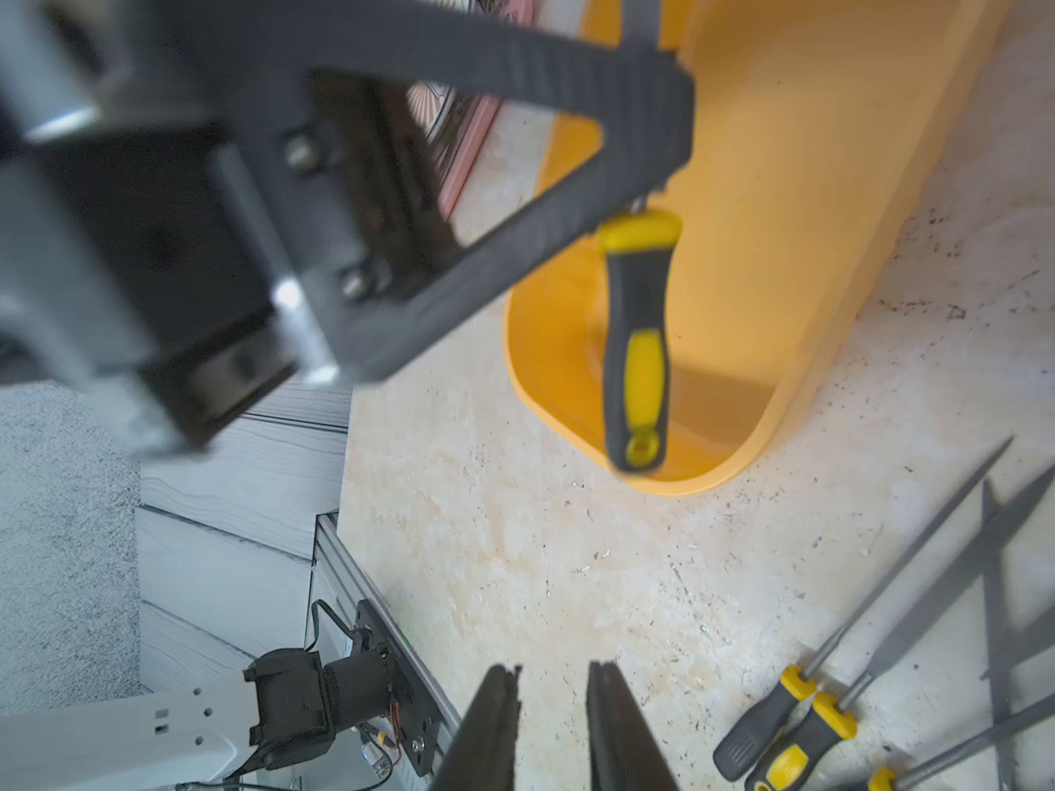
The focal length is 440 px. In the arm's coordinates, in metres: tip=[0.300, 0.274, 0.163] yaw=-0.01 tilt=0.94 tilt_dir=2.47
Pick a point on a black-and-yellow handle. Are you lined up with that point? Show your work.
Black-and-yellow handle: pixel (828, 726)
Where the gripper would land if lowered straight down: (808, 552)
Error right in the image ≈ 0.010 m
Error up in the image ≈ -0.062 m
Image right, in the arm's axes = (cos(yaw), sin(yaw)) = (cos(-0.01), sin(-0.01)) = (1.000, -0.010)
Image up, in the arm's axes = (-sin(yaw), cos(yaw)) = (0.010, 1.000)
Move = error right · image right + error up · image up = 0.010 · (1.000, -0.010) + (-0.062) · (0.010, 1.000) = (0.009, -0.062) m
Goal = tip + move = (0.300, 0.274) + (0.009, -0.062) = (0.309, 0.212) m
Length of the move = √(0.009² + (-0.062)²) = 0.063 m
Lined up (within 0.02 m)? 0.063 ≥ 0.02, so no
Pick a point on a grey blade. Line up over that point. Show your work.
Grey blade: pixel (1004, 525)
Where the gripper would land if lowered straight down: (808, 552)
Error right in the image ≈ 0.062 m
Error up in the image ≈ 0.020 m
Image right, in the arm's axes = (cos(yaw), sin(yaw)) = (cos(-0.01), sin(-0.01)) = (1.000, -0.010)
Image up, in the arm's axes = (-sin(yaw), cos(yaw)) = (0.010, 1.000)
Move = error right · image right + error up · image up = 0.062 · (1.000, -0.010) + 0.020 · (0.010, 1.000) = (0.062, 0.019) m
Goal = tip + move = (0.300, 0.274) + (0.062, 0.019) = (0.362, 0.293) m
Length of the move = √(0.062² + 0.019²) = 0.065 m
Lined up already (within 0.02 m)? 0.065 ≥ 0.02, so no
